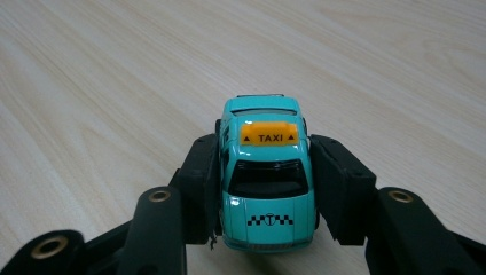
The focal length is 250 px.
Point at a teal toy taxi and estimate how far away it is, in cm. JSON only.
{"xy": [267, 213], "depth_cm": 7.4}
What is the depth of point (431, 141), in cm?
13.2
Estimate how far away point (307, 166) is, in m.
0.076
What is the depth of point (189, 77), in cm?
15.6
